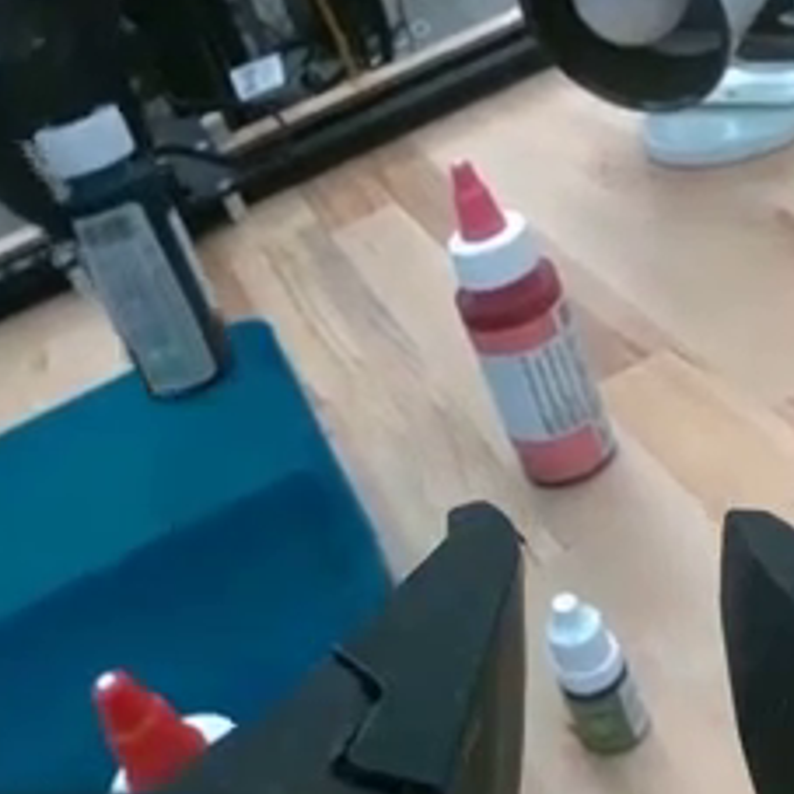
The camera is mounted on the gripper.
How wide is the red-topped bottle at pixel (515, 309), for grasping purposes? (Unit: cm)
3.2cm

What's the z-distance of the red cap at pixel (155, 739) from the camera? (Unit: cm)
20.2cm

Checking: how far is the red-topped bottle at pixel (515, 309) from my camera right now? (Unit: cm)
36.4cm

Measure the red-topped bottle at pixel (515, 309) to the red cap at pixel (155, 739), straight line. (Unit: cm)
19.3cm

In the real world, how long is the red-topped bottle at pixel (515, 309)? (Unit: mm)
117mm

